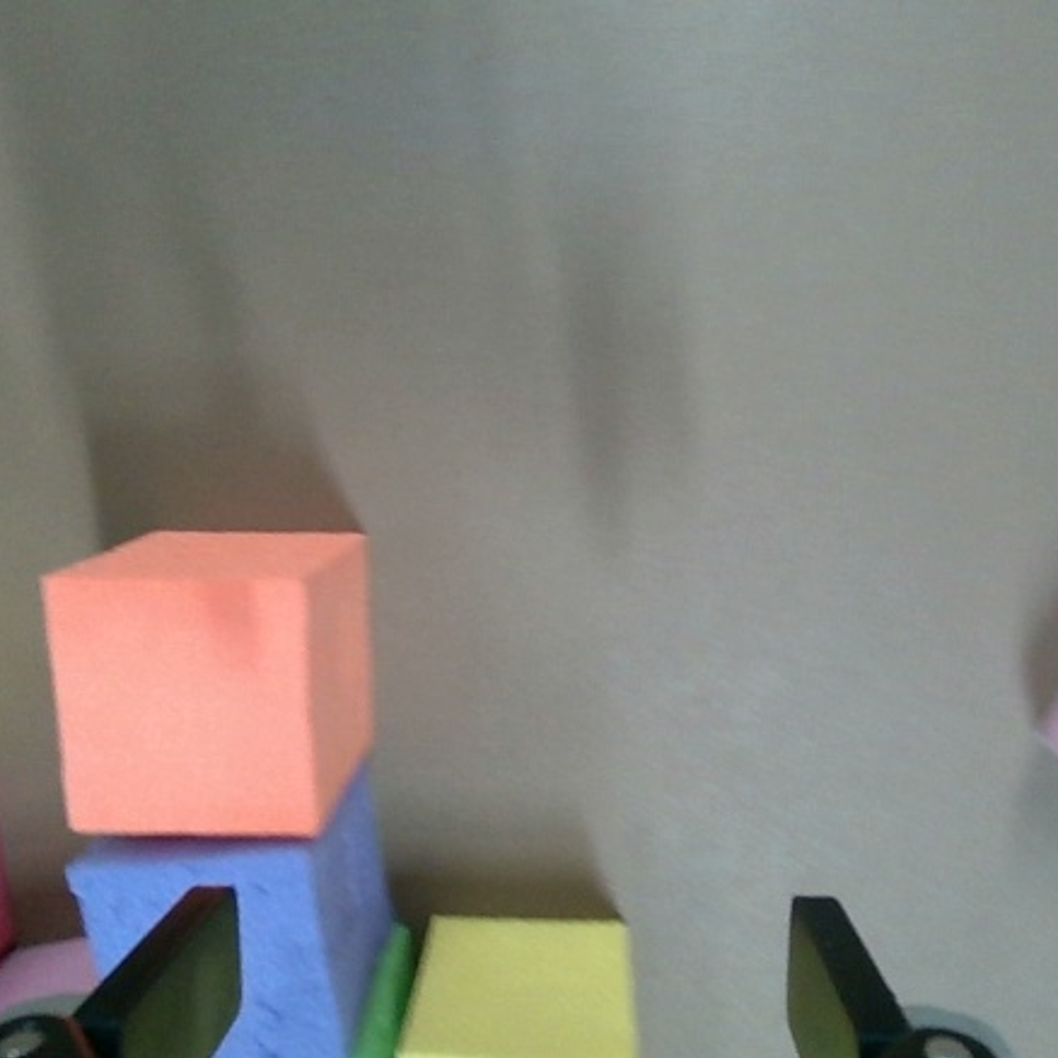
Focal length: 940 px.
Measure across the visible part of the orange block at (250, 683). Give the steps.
Actual size: about 7.8 cm
Opposite edges: (54, 683), (370, 683)
Size in pixels = 370 - 54 = 316 px
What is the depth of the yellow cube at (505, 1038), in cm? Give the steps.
Actual size: about 5.9 cm
Opposite edges: (402, 1038), (636, 1038)
Size in pixels = 636 - 402 = 234 px
Depth = focal length * actual size / size in pixels = 940 * 5.9 / 234 = 23.7 cm
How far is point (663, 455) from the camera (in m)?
0.252
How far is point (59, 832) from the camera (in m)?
0.284
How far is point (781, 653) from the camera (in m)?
0.265
